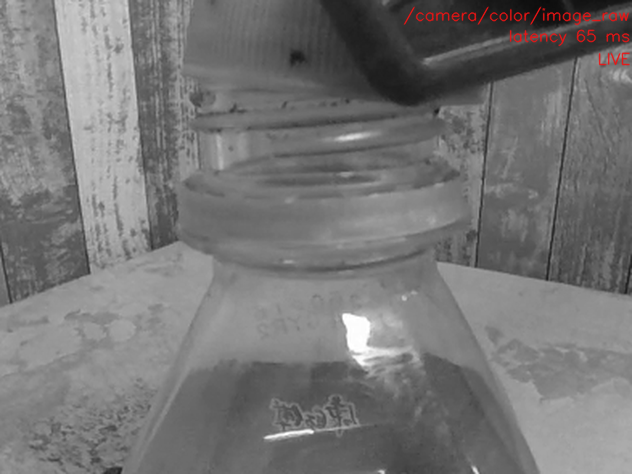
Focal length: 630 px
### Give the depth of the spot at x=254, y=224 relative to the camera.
around 59 millimeters

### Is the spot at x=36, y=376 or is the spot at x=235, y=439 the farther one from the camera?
the spot at x=36, y=376

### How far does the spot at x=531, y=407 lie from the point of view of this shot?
around 408 millimeters

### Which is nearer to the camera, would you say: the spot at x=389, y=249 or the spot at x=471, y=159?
the spot at x=389, y=249

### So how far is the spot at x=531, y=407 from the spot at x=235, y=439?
around 394 millimeters

